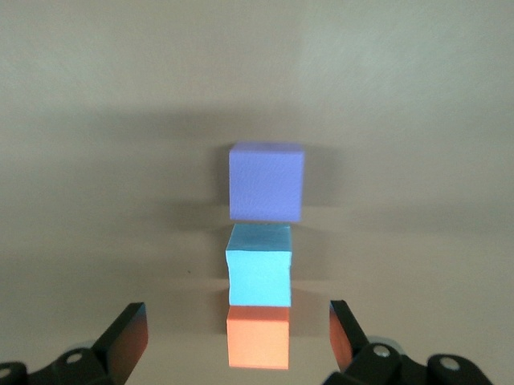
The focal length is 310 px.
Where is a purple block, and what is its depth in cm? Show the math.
Pixel: (267, 181)
Edge pixels: (229, 180), (302, 183)
Span in the image = √((302 - 229)² + (183 - 180)²) = 73 px
True span ≈ 5.8 cm
Distance = focal length × true span / span in the image = 310 × 5.8 / 73 = 24.6 cm
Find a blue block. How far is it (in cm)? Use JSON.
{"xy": [259, 275], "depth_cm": 28.1}
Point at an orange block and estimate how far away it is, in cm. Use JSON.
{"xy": [259, 337], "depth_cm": 30.3}
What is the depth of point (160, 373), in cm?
40.2
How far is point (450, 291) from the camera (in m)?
0.336
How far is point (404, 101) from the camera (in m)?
0.277
